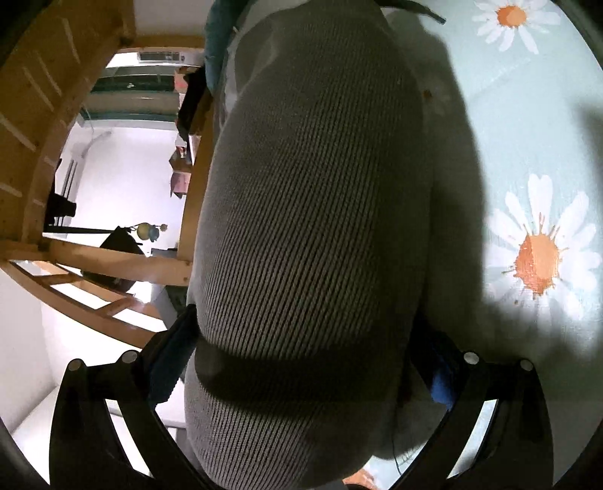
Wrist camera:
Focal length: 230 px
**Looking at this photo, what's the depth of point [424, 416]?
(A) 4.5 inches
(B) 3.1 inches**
B

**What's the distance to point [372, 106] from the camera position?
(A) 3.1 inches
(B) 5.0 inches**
A

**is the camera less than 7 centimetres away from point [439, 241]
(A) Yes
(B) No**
B

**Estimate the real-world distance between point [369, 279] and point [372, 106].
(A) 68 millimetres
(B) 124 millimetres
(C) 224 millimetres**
A

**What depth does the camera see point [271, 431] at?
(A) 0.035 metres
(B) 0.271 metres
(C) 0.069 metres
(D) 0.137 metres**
C

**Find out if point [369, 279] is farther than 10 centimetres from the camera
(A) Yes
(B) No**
B

